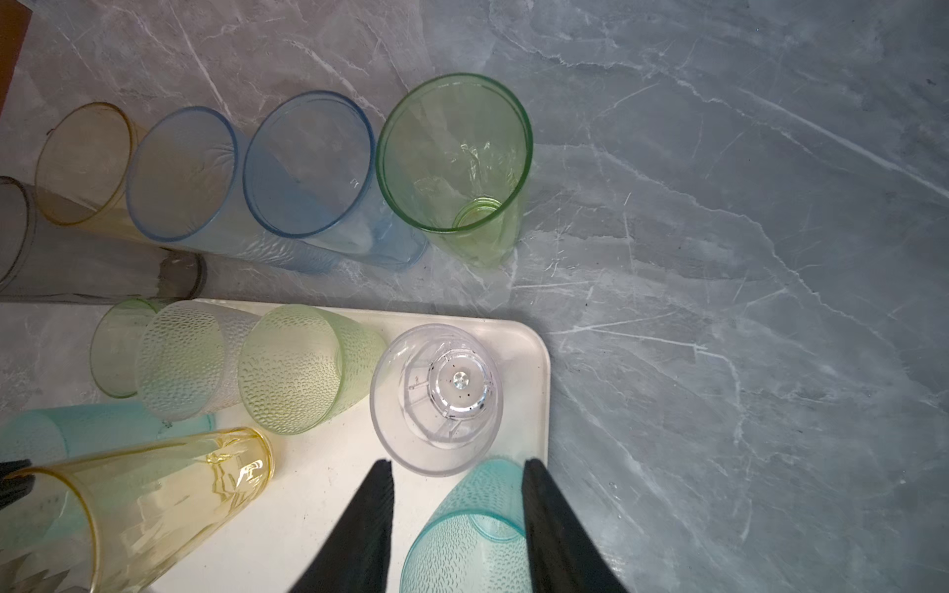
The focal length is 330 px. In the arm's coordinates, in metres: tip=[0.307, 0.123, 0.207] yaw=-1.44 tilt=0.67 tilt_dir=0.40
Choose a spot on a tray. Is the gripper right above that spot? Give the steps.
Tray: at (258, 552)
Where the gripper would land: (497, 410)
Offset right in the picture ≈ -0.227 m
Offset up in the picture ≈ -0.133 m
Picture right, in the arm's axes = (cos(yaw), sin(yaw)) = (cos(-1.44), sin(-1.44)) = (0.130, -0.991)
Picture up, in the arm's axes = (-sin(yaw), cos(yaw)) = (0.991, 0.130)
Move = offset right · picture right + offset up · picture up = -0.227 · (0.130, -0.991) + (-0.133) · (0.991, 0.130) = (-0.161, 0.208) m
New position = tip + move = (0.307, 0.123) + (-0.161, 0.208) = (0.146, 0.331) m
Distance to move = √((-0.161)² + 0.208²) = 0.263 m
Lined up (within 0.02 m)? 0.263 ≥ 0.02, so no
